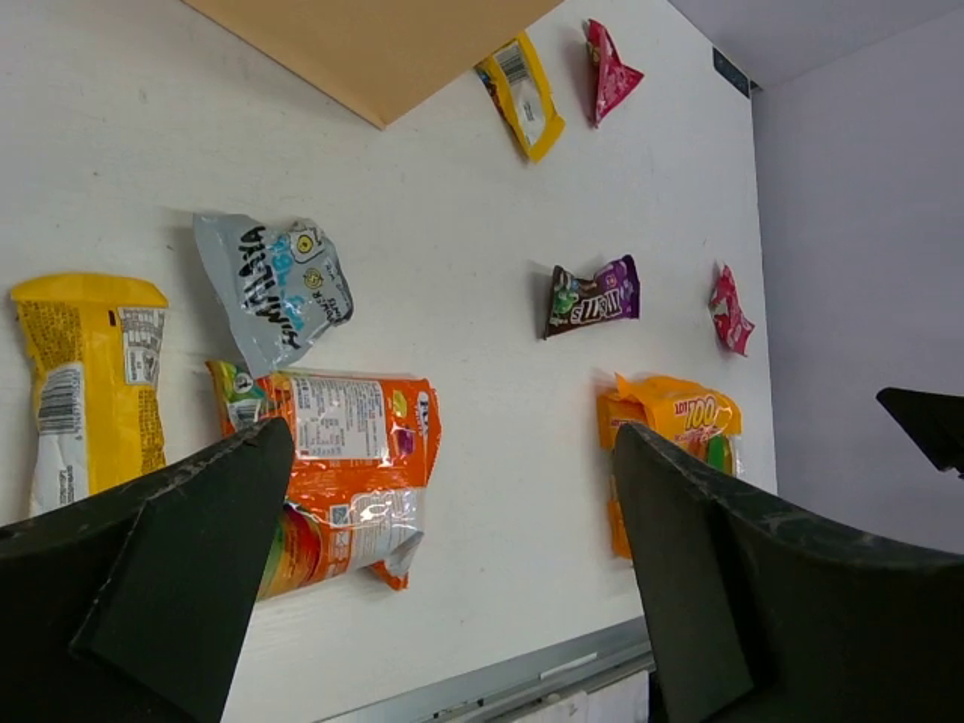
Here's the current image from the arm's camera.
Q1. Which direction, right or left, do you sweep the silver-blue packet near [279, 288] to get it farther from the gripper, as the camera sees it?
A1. Left.

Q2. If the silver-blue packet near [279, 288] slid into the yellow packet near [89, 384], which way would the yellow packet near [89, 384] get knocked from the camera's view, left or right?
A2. Left.

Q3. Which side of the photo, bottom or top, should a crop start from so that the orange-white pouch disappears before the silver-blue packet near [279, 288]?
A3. Bottom.

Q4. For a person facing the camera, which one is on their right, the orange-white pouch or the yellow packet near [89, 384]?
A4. The yellow packet.

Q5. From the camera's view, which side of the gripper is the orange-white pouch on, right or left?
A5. Left.

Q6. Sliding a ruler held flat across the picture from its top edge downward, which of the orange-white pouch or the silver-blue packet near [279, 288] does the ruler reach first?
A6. The silver-blue packet.

